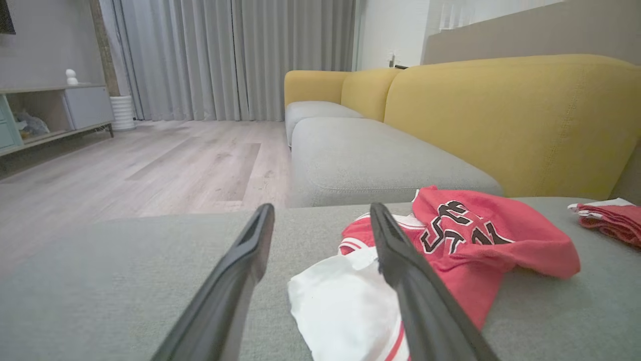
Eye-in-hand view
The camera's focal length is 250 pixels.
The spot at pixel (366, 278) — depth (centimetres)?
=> 21.0
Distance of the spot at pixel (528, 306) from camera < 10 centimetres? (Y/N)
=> N
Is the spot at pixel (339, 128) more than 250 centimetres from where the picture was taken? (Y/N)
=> N
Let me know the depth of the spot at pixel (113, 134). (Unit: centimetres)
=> 244.1
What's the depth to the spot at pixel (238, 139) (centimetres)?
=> 240.8
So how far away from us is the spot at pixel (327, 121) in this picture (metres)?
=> 1.309
